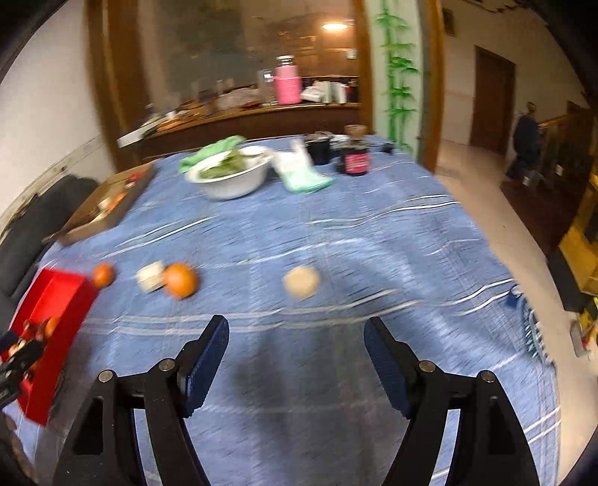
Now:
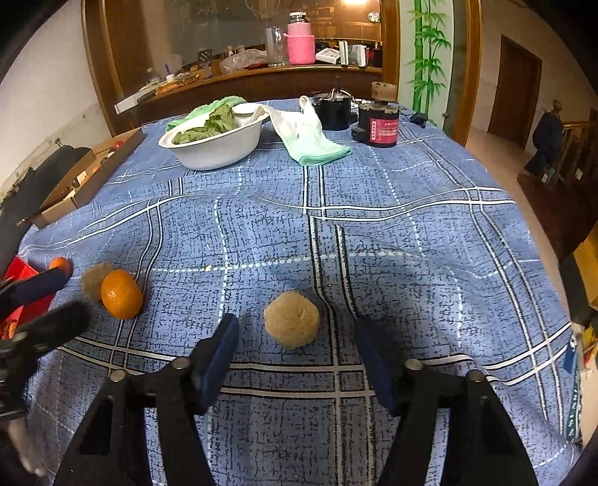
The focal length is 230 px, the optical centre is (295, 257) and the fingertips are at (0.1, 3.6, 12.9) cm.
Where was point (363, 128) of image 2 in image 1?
[342, 161]
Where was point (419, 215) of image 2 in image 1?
[380, 220]
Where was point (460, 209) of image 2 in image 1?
[411, 213]
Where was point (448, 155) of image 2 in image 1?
[406, 176]
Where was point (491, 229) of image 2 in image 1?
[435, 223]
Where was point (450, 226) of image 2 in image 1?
[404, 224]
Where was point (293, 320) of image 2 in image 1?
[304, 280]
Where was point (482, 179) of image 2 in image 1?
[432, 190]
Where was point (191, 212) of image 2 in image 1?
[222, 228]
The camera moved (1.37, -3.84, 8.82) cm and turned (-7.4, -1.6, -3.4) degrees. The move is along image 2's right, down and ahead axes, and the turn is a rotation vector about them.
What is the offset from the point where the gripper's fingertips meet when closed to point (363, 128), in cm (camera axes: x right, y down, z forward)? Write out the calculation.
Match in image 1: (342, 161)
Lens distortion: too large to triangulate
Depth ≈ 26.6 cm
Right of the camera ≈ 9.1 cm
Down from the camera ≈ -17.6 cm
Offset = (right, down, depth) − fingertips = (9.1, -17.6, 26.6) − (0.1, 3.6, 12.9) = (9.0, -21.2, 13.7) cm
If I closed now, would that point be between the fingertips? no
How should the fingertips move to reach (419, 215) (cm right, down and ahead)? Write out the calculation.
Match in image 1: (380, 220)
Lens distortion: too large to triangulate
Depth ≈ 16.3 cm
Right of the camera ≈ 10.0 cm
Down from the camera ≈ -3.4 cm
Offset = (right, down, depth) − fingertips = (10.0, -3.4, 16.3) − (0.1, 3.6, 12.9) = (9.9, -7.0, 3.4) cm
If I closed now, would that point be between the fingertips? no
